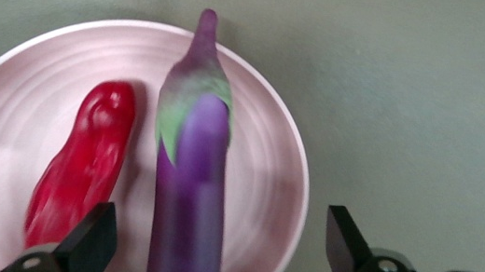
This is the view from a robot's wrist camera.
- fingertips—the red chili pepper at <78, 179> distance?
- 3.0 inches
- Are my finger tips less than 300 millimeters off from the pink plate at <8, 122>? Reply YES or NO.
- YES
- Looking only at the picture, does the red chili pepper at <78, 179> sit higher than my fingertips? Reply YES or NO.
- YES
